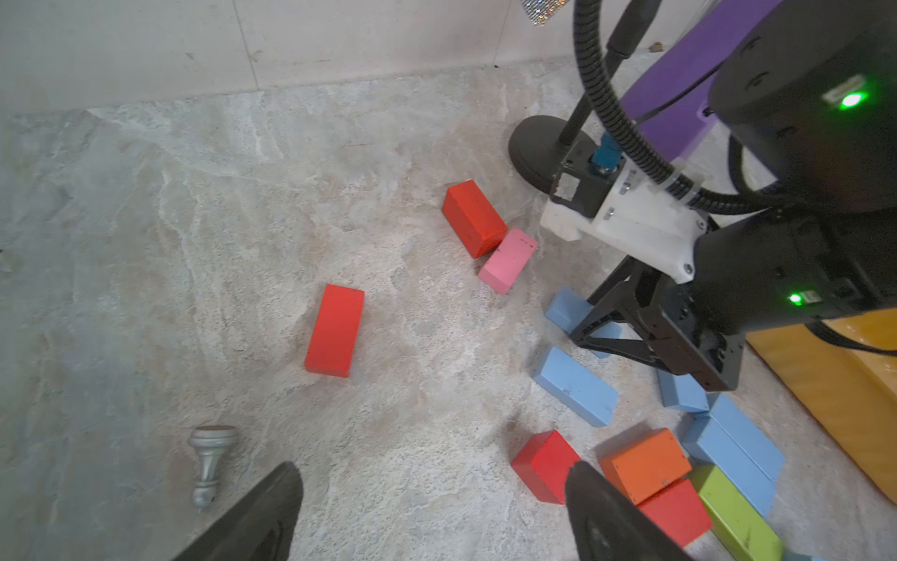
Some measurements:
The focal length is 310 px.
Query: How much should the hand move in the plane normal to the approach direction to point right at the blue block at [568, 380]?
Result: Right 3.8 in; down 2.8 in.
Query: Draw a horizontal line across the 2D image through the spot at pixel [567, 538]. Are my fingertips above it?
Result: Yes.
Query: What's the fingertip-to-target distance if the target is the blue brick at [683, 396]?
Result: 9.6 in.
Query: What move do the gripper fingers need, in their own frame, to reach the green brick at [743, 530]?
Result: Right 8.1 in; down 5.5 in; forward 2.3 in.
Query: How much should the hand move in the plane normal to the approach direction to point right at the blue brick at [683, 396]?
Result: Right 7.6 in; down 3.6 in.
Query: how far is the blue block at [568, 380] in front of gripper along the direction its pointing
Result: 4.6 in.
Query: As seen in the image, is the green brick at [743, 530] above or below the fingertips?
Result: Below.
